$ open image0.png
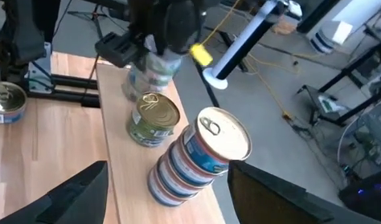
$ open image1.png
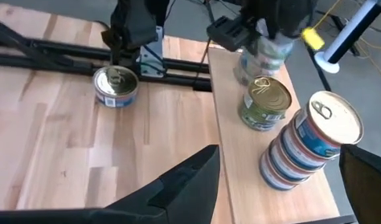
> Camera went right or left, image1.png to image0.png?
Right
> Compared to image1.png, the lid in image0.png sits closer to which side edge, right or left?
Left
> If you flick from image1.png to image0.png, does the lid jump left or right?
Left
